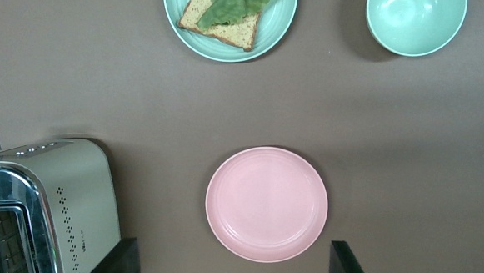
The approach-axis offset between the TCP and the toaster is 22 cm.
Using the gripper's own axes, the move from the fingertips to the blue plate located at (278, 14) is 4 cm to the right, 22 cm up and 34 cm forward.
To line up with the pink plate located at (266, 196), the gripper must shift right.
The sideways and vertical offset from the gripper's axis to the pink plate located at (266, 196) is 3 cm to the right and 7 cm down.
